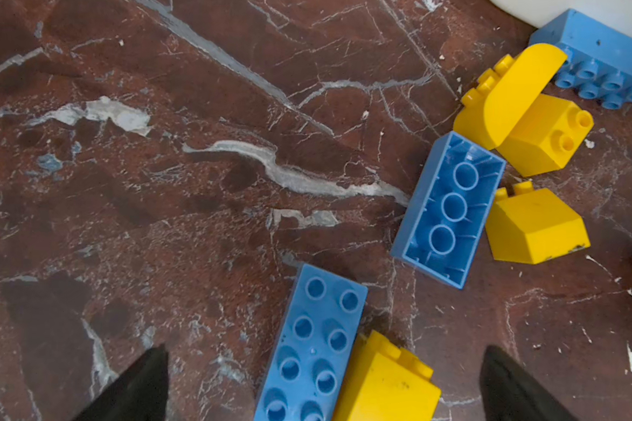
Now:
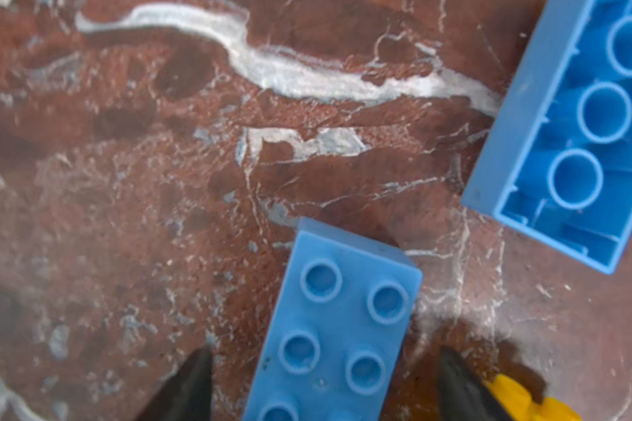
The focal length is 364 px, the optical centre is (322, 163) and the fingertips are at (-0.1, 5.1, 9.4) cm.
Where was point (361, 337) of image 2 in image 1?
[336, 320]
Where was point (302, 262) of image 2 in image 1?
[306, 279]
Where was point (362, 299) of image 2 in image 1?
[336, 299]
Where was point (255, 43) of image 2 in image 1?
[279, 163]
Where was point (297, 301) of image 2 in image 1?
[303, 299]
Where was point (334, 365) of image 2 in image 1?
[322, 336]
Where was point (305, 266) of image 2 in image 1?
[308, 280]
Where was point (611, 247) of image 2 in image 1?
[461, 274]
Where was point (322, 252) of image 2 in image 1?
[316, 274]
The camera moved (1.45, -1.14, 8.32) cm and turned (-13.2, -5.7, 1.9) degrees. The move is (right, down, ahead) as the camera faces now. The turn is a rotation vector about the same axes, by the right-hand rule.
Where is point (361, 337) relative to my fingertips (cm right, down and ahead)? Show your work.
In image 1: (336, 320)
Lens distortion: small
With the camera's turn undone = (336, 320) rotated by (13.2, 5.7, -1.9) degrees = (374, 228)
Disparity in y = 228 − 337 = -109 px
Pixels from centre = 228 − 163 = 65 px
Depth = (focal length × move down − pixels from centre × move ahead) ÷ disparity = (364 × (-1.14) − 65 × 8.32) ÷ (-109) = (-414.96 − 540.8) ÷ (-109) = -955.76 ÷ (-109) = 8.8 cm
Right of the camera ≈ 0.9 cm
Down from the camera ≈ 3.9 cm
From the fingertips = (right, down, depth) − fingertips = (0.9, 3.9, 8.8) − (-0.1, 5.1, 9.4) = (1.0, -1.2, -0.6) cm
Between the fingers? maybe
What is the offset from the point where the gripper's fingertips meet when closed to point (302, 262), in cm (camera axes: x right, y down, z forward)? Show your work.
In image 1: (306, 279)
Lens distortion: small, but non-square pixels can throw off triangulation
Depth by eye ≈ 8.6 cm
Right of the camera = (x − centre x) × depth ÷ focal length = (302 − 322) × 8.6 ÷ 364 = -0.5 cm
Down from the camera = (y − centre y) × depth ÷ focal length = (262 − 163) × 8.6 ÷ 364 = 2.3 cm
From the fingertips = (right, down, depth) − fingertips = (-0.5, 2.3, 8.6) − (-0.1, 5.1, 9.4) = (-0.4, -2.8, -0.8) cm
Between the fingers? no
